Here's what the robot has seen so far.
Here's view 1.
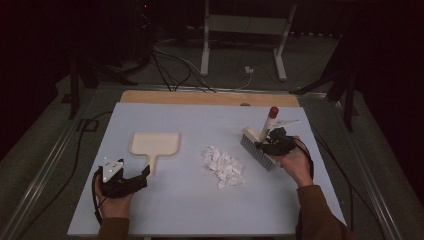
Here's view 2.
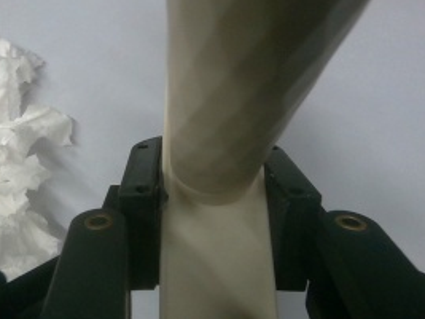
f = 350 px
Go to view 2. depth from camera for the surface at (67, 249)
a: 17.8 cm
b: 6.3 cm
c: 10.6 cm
b
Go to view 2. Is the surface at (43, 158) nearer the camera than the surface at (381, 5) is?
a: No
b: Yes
b
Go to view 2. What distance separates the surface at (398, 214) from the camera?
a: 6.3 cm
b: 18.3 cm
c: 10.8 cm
b
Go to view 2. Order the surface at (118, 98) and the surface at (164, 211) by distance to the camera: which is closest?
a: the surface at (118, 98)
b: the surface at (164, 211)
b
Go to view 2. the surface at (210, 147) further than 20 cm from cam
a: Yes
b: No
b
